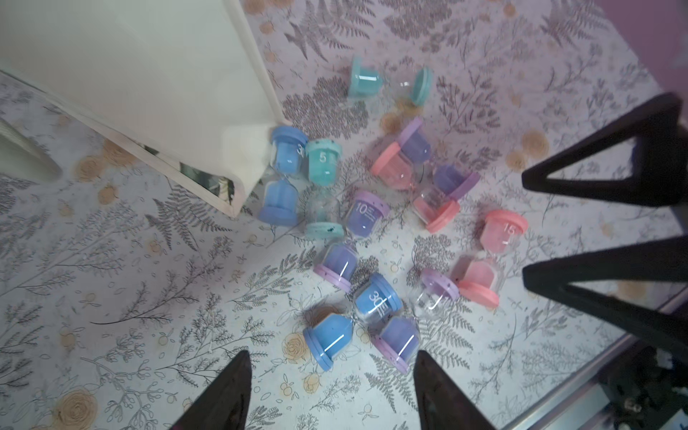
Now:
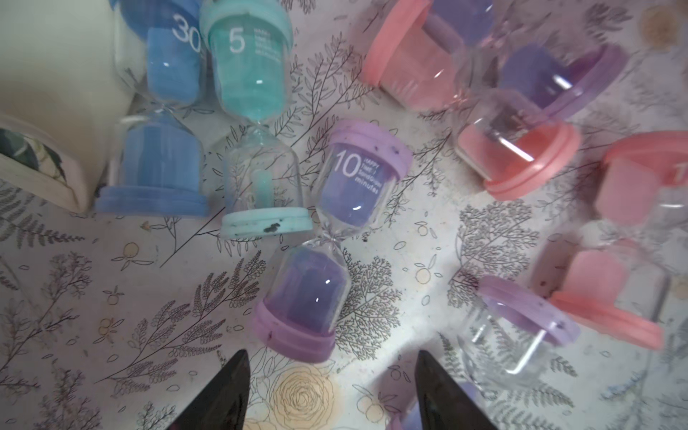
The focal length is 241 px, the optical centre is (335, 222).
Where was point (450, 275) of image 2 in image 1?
[408, 269]
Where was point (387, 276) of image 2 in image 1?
[376, 266]
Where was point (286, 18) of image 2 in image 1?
[340, 147]
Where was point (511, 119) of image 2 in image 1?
[437, 196]
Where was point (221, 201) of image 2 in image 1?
[303, 217]
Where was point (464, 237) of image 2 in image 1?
[416, 251]
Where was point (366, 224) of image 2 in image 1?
[368, 236]
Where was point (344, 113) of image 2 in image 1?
[360, 185]
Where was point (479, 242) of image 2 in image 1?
[424, 254]
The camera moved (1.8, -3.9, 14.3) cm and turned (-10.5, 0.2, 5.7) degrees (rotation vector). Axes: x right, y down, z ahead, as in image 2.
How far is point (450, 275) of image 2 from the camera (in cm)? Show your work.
Same point in image 1: (408, 269)
Lens distortion: small
Without the rotation = (408, 269) rotated by (10.5, -0.2, -5.7) degrees = (408, 217)
Parallax in y = 217 − 275 = -58 px
Pixels from centre = 217 − 222 = -5 px
Depth = (focal length × move down − pixels from centre × move ahead) / parallax = (241 × (-3.9) − (-5) × 14.3) / (-58) = (-939.9 − (-71.5)) / (-58) = -868.4 / (-58) = 15.0 cm
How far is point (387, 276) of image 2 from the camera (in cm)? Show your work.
Same point in image 1: (376, 266)
Lens distortion: small
Without the rotation = (376, 266) rotated by (10.5, -0.2, -5.7) degrees = (376, 217)
Parallax in y = 217 − 276 = -59 px
Pixels from centre = 217 − 222 = -5 px
Depth = (focal length × move down − pixels from centre × move ahead) / parallax = (241 × (-3.9) − (-5) × 14.3) / (-59) = (-939.9 − (-71.5)) / (-59) = -868.4 / (-59) = 14.7 cm
